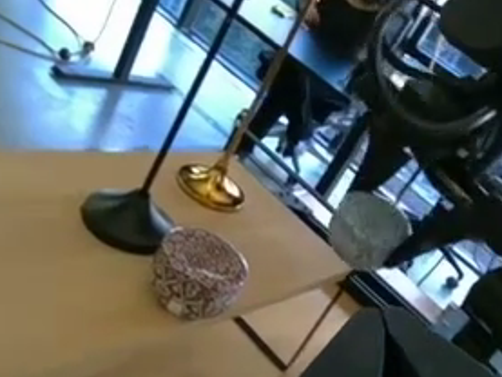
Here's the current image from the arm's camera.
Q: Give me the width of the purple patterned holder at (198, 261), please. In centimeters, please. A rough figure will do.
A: roughly 6 centimeters
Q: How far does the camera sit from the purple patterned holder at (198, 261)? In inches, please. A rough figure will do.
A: roughly 15 inches
